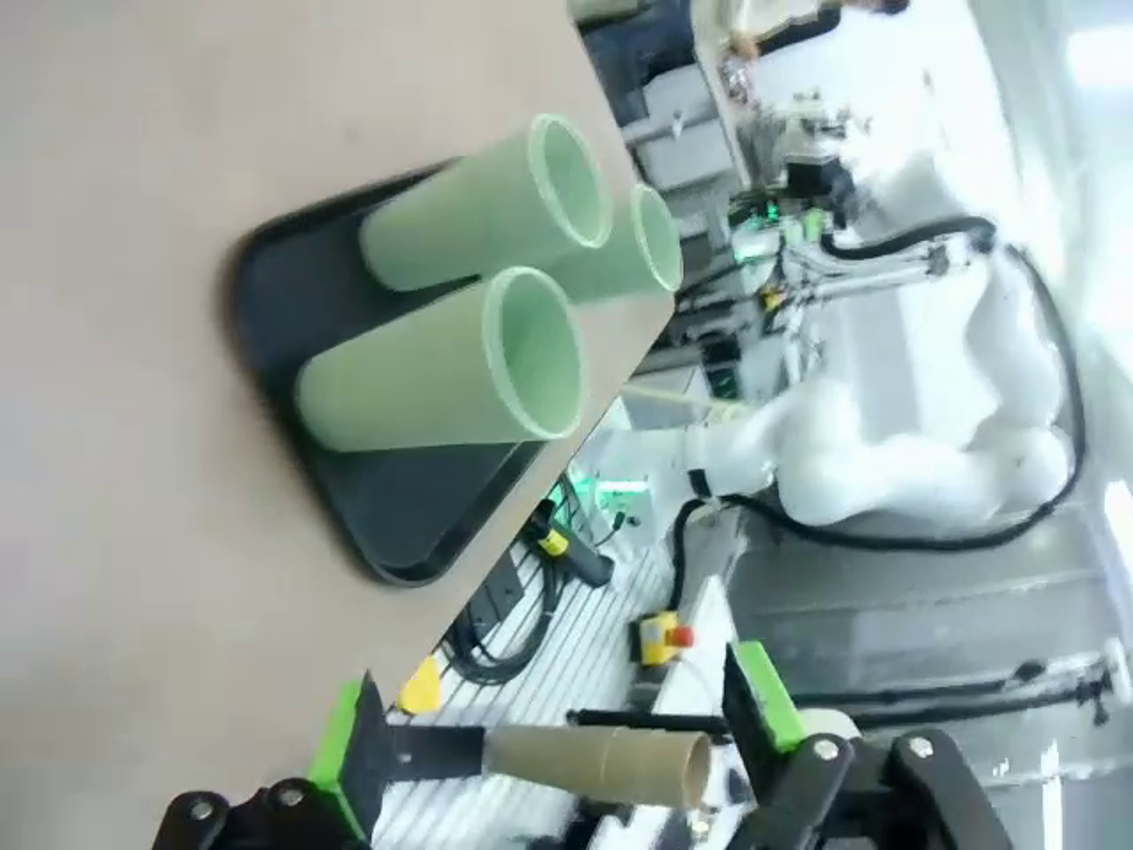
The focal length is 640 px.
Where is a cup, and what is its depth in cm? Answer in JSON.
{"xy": [478, 367], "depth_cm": 27.5}
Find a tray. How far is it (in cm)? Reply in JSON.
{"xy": [408, 509], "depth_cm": 43.3}
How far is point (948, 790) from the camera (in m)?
0.068
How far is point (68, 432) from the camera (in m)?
0.234
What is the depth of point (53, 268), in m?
0.229
